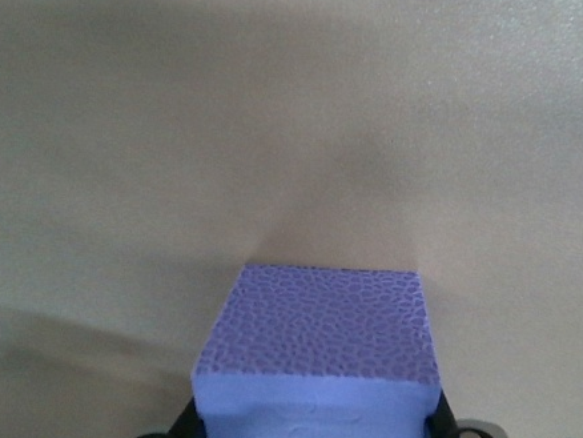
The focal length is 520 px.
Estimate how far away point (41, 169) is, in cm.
16.5
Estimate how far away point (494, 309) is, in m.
0.179
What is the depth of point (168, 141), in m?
0.162
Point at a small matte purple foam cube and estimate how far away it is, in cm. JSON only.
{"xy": [316, 373], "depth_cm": 11.9}
